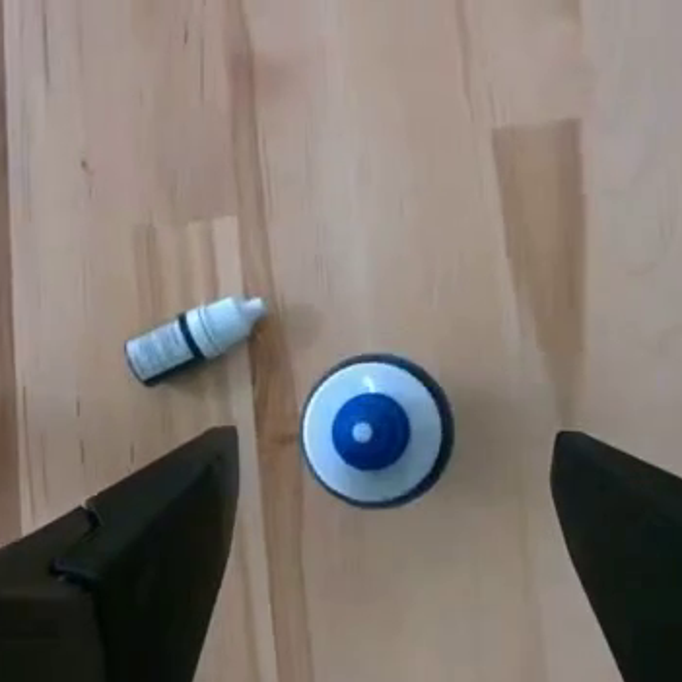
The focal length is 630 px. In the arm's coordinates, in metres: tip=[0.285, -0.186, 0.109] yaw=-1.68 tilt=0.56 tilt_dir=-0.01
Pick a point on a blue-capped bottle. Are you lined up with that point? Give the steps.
Blue-capped bottle: pixel (375, 426)
Going straight down, the gripper lands at: (407, 466)
Error right in the picture ≈ -0.006 m
Error up in the picture ≈ 0.007 m
Picture right, in the arm's axes = (cos(yaw), sin(yaw)) = (cos(-1.68), sin(-1.68)) = (-0.109, -0.994)
Picture up, in the arm's axes = (-sin(yaw), cos(yaw)) = (0.994, -0.109)
Move = error right × picture right + error up × picture up = -0.006 × (-0.109, -0.994) + 0.007 × (0.994, -0.109) = (0.008, 0.005) m
Target = tip + move = (0.285, -0.186) + (0.008, 0.005) = (0.293, -0.181) m
Length of the move = √(0.008² + 0.005²) = 0.009 m
Lined up (within 0.02 m)? 0.009 < 0.02, so yes
